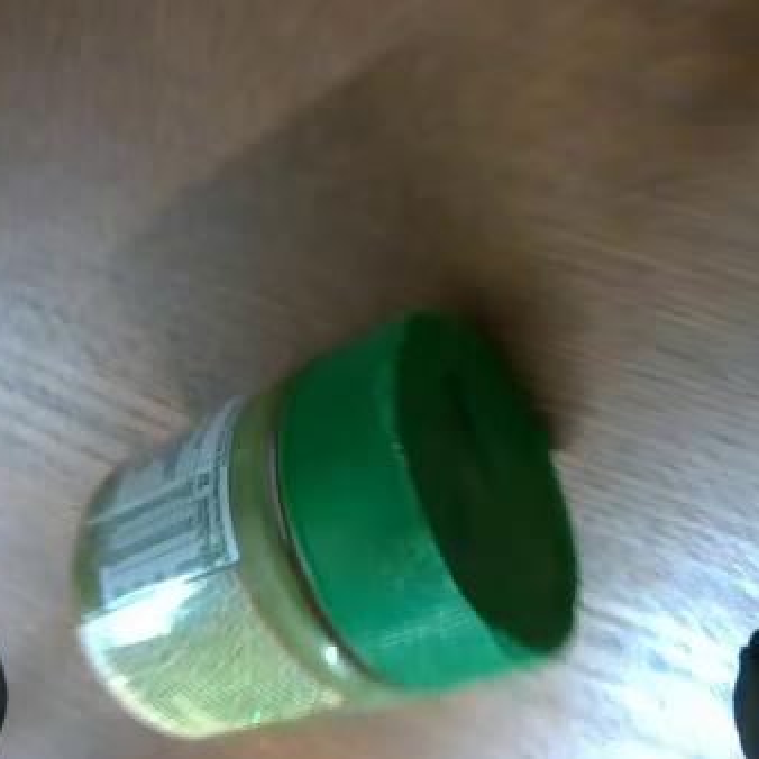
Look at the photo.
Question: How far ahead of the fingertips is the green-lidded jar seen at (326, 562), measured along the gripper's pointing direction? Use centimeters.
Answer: Around 2.3 centimeters forward.

